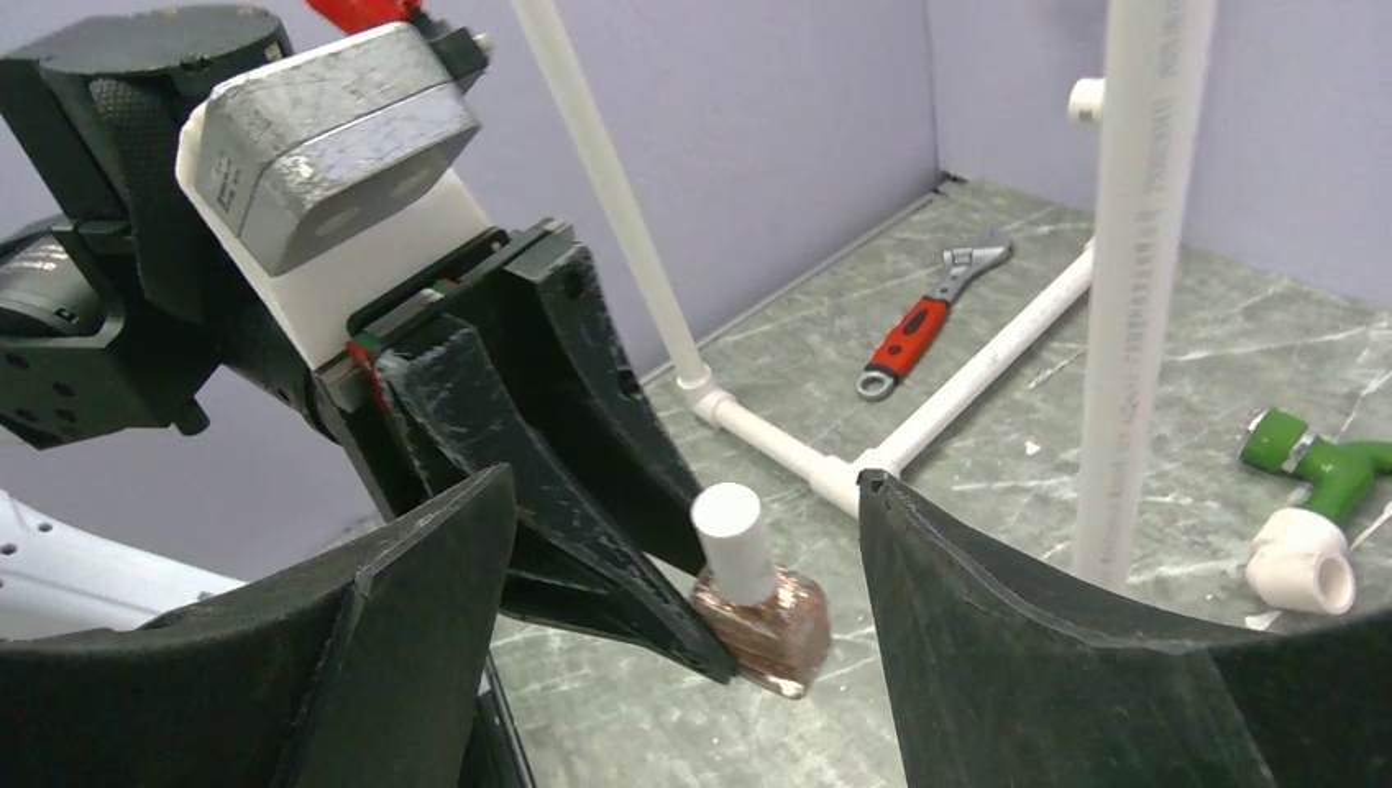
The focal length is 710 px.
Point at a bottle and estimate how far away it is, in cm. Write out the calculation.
Position in the image: (755, 600)
Edge pixels: (709, 623), (788, 569)
Apparent size = √((788 − 709)² + (623 − 569)²) = 96 px
Actual size ≈ 2.6 cm
Distance = focal length × actual size ÷ apparent size = 710 × 2.6 ÷ 96 = 19.2 cm
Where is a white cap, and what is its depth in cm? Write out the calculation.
Position in the image: (728, 508)
Edge pixels: (704, 551), (766, 536)
Apparent size = √((766 − 704)² + (551 − 536)²) = 64 px
Actual size ≈ 1.5 cm
Distance = focal length × actual size ÷ apparent size = 710 × 1.5 ÷ 64 = 16.6 cm
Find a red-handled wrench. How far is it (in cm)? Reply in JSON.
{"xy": [969, 261], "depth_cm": 70.9}
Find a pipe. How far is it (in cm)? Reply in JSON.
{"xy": [1143, 91], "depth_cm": 19.7}
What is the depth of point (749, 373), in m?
0.71
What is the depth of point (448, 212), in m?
0.18
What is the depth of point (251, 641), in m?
0.07
